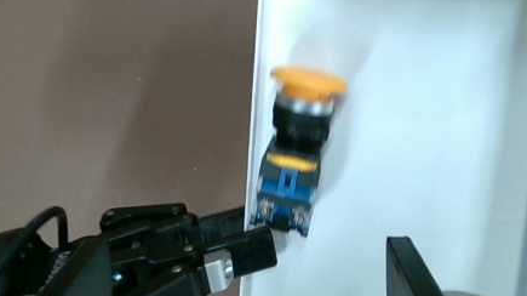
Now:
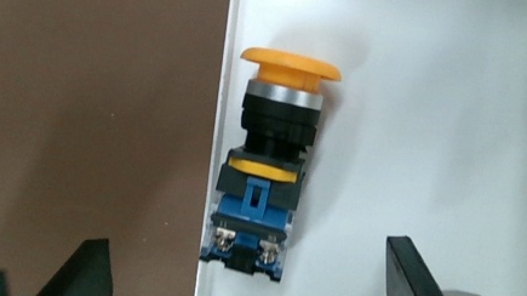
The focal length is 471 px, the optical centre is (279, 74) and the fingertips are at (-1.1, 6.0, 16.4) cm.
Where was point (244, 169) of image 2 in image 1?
[278, 163]
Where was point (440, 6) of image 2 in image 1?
[424, 20]
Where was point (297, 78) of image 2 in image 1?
[313, 93]
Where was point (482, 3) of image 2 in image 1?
[457, 18]
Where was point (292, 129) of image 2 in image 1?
[312, 131]
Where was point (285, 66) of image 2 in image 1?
[304, 86]
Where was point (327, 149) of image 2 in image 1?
[337, 134]
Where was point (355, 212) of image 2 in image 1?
[359, 177]
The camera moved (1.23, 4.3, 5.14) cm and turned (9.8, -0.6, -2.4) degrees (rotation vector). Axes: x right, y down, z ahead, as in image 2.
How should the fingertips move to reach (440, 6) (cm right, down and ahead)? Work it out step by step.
In image 1: (424, 20)
Lens distortion: small
Without the rotation = (424, 20) rotated by (-9.8, 0.6, 2.4) degrees = (429, 107)
Parallax in y = 107 − 6 = 101 px
Pixels from centre = 107 − 74 = 33 px
Depth = (focal length × move down − pixels from centre × move ahead) ÷ parallax = (471 × 4.3 − 33 × 5.14) ÷ 101 = (2025.3 − 169.62) ÷ 101 = 1855.68 ÷ 101 = 18.4 cm
Right of the camera = (x − centre x) × depth ÷ focal length = (440 − 279) × 18.4 ÷ 471 = 6.3 cm
Down from the camera = (y − centre y) × depth ÷ focal length = (6 − 74) × 18.4 ÷ 471 = -2.7 cm
Offset = (right, down, depth) − fingertips = (6.3, -2.7, 18.4) − (-1.1, 6.0, 16.4) = (7.4, -8.7, 2.0) cm
Would the fingertips close on that exact spot? no
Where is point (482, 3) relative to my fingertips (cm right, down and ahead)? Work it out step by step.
In image 1: (457, 18)
Lens distortion: small
Without the rotation = (457, 18) rotated by (-9.8, 0.6, 2.4) degrees = (462, 106)
Parallax in y = 106 − 3 = 103 px
Pixels from centre = 106 − 74 = 32 px
Depth = (focal length × move down − pixels from centre × move ahead) ÷ parallax = (471 × 4.3 − 32 × 5.14) ÷ 103 = (2025.3 − 164.48) ÷ 103 = 1860.82 ÷ 103 = 18.1 cm
Right of the camera = (x − centre x) × depth ÷ focal length = (482 − 279) × 18.1 ÷ 471 = 7.8 cm
Down from the camera = (y − centre y) × depth ÷ focal length = (3 − 74) × 18.1 ÷ 471 = -2.7 cm
Offset = (right, down, depth) − fingertips = (7.8, -2.7, 18.1) − (-1.1, 6.0, 16.4) = (8.9, -8.7, 1.7) cm
Would the fingertips close on that exact spot? no
